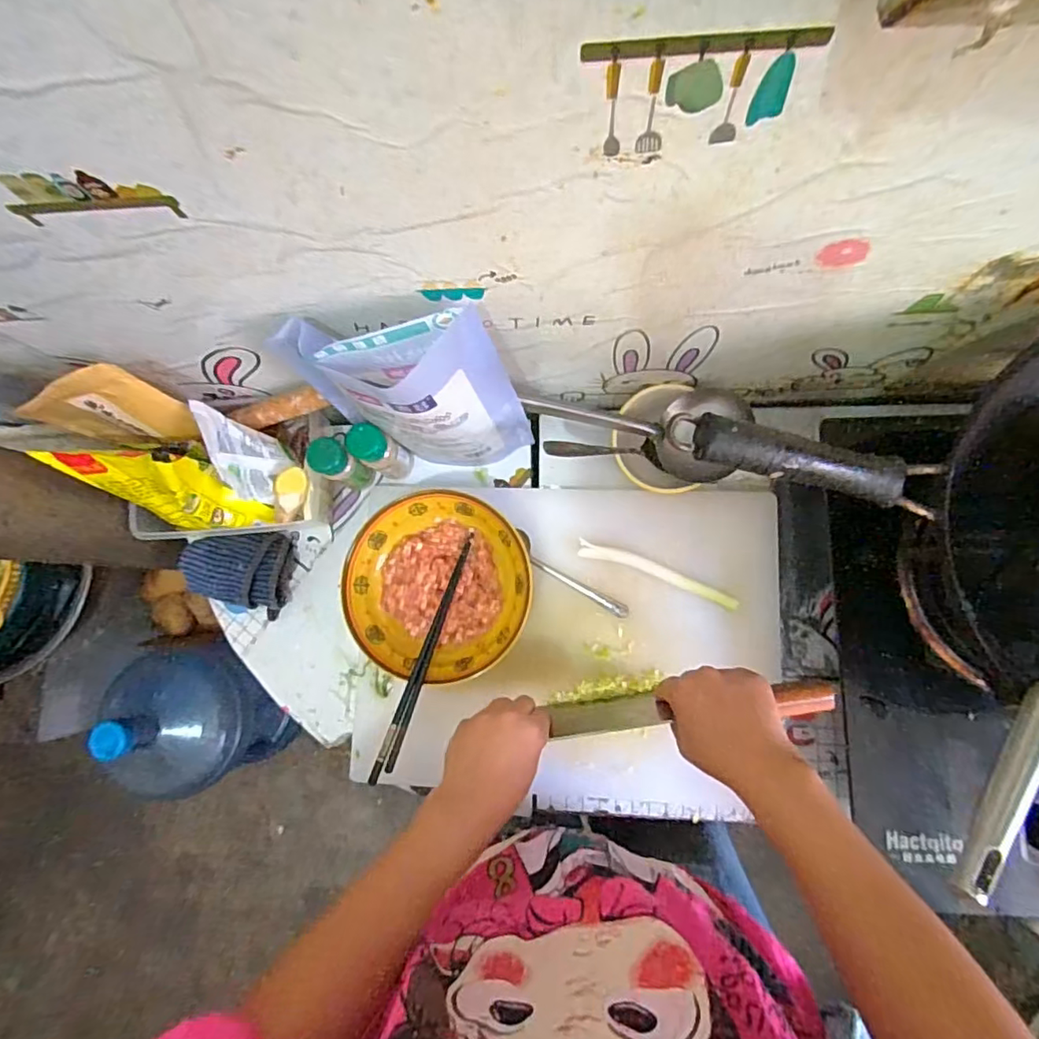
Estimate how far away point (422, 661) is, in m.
0.55
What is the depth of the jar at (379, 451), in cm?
60.6
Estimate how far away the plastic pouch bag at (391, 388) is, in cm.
52.8
